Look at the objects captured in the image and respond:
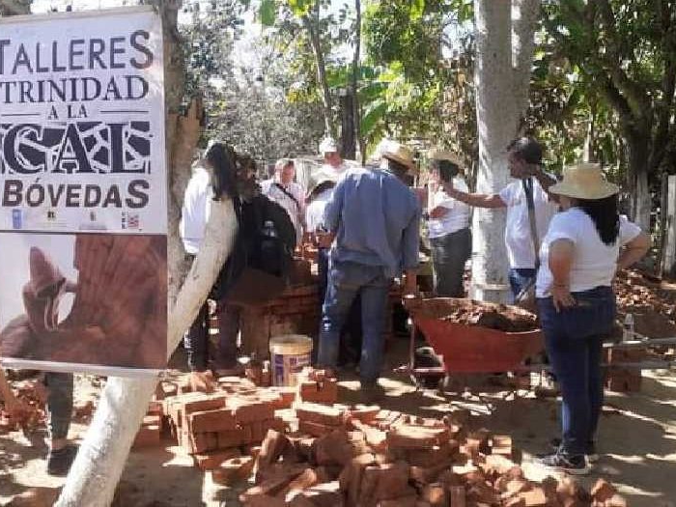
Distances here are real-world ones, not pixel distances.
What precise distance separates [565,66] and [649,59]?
141 cm

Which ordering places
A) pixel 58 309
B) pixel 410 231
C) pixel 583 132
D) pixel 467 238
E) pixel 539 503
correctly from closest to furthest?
pixel 58 309 → pixel 539 503 → pixel 410 231 → pixel 467 238 → pixel 583 132

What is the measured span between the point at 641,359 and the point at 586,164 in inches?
102

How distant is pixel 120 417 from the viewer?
3.39 m

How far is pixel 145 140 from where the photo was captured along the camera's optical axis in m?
2.85

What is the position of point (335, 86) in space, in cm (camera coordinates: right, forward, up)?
(-5, 1728, 358)

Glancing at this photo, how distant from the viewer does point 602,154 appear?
56.3 ft

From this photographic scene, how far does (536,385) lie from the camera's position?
6322mm

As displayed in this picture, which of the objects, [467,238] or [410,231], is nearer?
[410,231]

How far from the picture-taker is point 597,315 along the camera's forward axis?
451 cm

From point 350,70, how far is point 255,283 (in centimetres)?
1175

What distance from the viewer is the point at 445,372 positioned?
5338 mm

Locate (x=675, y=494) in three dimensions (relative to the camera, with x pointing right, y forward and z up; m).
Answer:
(1.82, 4.37, -1.30)

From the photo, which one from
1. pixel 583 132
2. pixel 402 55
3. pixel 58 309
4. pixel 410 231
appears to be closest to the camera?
pixel 58 309

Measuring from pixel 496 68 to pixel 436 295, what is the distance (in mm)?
2190

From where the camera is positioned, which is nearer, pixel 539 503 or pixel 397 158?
pixel 539 503

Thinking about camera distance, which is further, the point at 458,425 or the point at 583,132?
the point at 583,132

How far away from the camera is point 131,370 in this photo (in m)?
2.94

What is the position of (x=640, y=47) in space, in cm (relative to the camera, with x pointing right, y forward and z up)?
(478, 1275, 325)

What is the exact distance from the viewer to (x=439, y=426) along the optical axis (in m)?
4.56

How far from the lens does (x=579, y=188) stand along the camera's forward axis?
4.46 metres

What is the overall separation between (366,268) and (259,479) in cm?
218

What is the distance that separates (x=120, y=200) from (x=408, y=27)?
35.8 feet
